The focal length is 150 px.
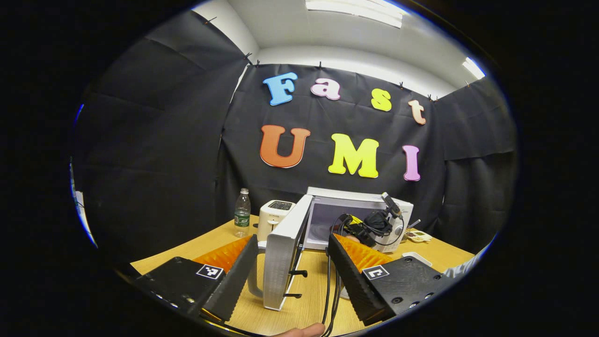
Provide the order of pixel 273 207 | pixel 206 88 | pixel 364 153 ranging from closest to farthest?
pixel 273 207, pixel 206 88, pixel 364 153

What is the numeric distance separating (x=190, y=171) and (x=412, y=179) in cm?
141.5

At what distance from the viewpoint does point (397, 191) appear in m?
0.844

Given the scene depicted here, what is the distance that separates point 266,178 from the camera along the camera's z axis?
89.7cm

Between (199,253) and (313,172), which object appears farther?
(313,172)

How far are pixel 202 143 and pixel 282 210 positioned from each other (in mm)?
646

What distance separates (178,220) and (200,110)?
0.724m

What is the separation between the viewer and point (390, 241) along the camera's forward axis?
1.375 ft

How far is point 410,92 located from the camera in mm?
913

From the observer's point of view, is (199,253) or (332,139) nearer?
(199,253)

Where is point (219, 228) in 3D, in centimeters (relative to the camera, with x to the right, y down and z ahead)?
(-31.6, 26.6, 50.7)

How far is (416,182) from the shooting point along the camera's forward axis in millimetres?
829

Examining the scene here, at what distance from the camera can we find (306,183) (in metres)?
0.909

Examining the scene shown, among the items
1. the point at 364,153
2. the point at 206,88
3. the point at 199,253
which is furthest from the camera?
the point at 364,153

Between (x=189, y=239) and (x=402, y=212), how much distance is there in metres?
1.095

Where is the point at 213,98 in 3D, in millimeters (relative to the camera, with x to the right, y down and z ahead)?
(-529, -519, 725)

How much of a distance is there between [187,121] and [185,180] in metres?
0.370

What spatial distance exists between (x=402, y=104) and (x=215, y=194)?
1624 mm

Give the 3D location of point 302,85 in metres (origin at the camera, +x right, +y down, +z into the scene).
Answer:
(0.035, -0.746, 0.977)

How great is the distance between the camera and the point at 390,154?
0.892 metres

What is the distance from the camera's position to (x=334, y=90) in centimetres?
98.1

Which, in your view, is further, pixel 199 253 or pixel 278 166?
pixel 278 166

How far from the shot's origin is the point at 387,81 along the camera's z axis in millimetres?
974
